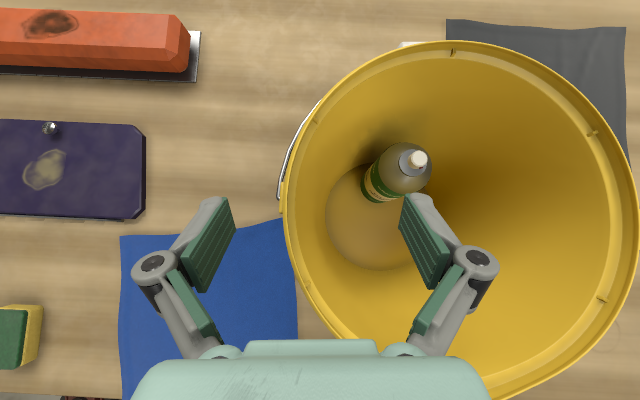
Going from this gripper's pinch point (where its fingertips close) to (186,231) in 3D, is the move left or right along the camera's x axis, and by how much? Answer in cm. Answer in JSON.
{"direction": "left", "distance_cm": 5.8}

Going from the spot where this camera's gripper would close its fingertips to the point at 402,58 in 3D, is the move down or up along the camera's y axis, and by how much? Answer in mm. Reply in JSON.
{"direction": "up", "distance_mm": 131}

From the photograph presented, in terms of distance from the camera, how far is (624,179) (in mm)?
190

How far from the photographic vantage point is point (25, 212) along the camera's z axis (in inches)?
17.17

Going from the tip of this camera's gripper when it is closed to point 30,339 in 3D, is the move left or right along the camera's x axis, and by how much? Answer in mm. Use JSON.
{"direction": "left", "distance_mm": 503}

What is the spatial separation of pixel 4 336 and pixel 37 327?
1.42 inches

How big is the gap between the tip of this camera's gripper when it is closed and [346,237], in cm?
31.3

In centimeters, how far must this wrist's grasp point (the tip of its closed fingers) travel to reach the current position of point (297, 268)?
6.4

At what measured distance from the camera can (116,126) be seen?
0.45m

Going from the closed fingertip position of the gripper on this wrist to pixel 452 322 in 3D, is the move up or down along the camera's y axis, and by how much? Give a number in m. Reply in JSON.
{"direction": "down", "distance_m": 0.033}

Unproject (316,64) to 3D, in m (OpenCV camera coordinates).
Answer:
(-0.007, -0.272, 0.476)

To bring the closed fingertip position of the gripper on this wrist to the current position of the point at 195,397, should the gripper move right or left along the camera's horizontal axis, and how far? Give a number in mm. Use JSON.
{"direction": "left", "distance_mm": 22}

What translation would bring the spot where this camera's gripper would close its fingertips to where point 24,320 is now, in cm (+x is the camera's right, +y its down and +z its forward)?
(-50.2, 19.9, 26.7)

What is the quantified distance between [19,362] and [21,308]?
87mm

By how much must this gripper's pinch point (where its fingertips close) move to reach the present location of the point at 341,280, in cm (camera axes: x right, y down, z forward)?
(2.8, 9.2, 15.4)

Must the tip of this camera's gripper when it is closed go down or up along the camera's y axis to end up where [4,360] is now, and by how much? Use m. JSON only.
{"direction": "down", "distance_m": 0.261}

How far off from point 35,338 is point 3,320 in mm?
55

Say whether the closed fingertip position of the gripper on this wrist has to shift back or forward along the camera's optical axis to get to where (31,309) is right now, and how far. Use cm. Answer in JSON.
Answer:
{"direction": "forward", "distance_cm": 27.9}

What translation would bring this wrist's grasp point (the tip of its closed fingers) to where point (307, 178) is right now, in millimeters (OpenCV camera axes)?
(-11, -28, 101)

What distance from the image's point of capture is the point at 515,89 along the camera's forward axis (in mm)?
218
